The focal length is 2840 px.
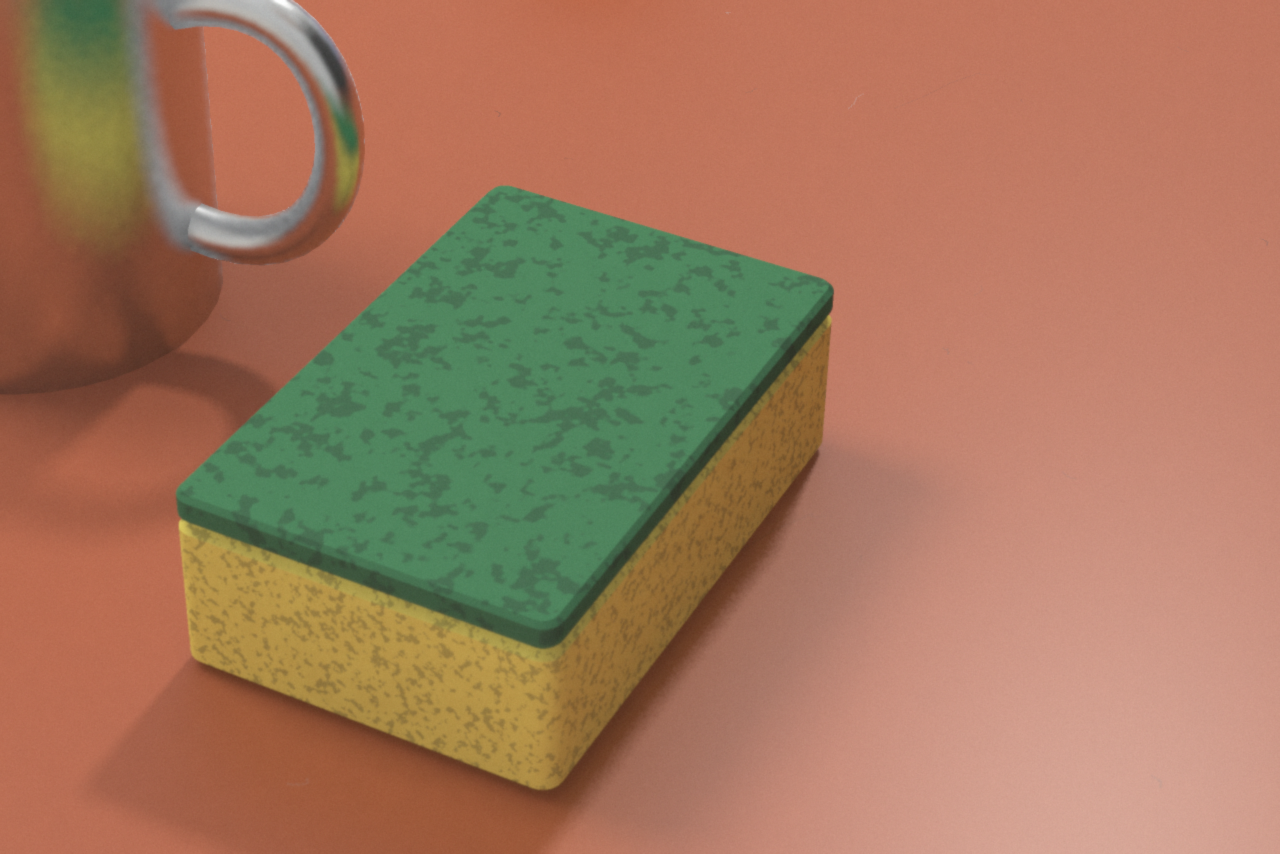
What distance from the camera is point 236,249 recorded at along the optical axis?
0.571m

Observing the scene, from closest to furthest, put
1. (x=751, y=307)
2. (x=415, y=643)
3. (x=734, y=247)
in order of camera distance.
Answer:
(x=415, y=643)
(x=751, y=307)
(x=734, y=247)

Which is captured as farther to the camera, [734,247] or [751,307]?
[734,247]

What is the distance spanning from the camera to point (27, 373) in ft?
1.856

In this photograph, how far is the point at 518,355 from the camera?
517 mm

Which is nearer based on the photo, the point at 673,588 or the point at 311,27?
the point at 673,588

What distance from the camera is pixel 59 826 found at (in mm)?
473

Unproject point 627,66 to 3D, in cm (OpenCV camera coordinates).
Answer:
(-0.3, -8.6, 67.9)

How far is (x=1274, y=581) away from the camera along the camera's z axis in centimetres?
53.1

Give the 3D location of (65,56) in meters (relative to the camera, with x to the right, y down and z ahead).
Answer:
(-0.107, -0.069, 0.528)

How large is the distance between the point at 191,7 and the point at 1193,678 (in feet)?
0.737

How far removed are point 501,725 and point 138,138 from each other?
148 mm

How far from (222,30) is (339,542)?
25.0 centimetres

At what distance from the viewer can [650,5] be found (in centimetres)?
70.3

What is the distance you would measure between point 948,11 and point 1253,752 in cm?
26.6

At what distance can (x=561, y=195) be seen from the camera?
63.2 centimetres

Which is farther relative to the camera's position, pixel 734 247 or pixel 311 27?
pixel 734 247

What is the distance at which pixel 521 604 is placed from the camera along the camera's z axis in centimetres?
46.1

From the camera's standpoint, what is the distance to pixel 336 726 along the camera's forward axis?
493 mm

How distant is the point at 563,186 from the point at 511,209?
0.265 feet

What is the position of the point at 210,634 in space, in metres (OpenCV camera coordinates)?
(-0.075, 0.036, 0.498)

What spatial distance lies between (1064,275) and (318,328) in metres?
0.160

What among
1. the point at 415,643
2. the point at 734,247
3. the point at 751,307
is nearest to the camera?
the point at 415,643
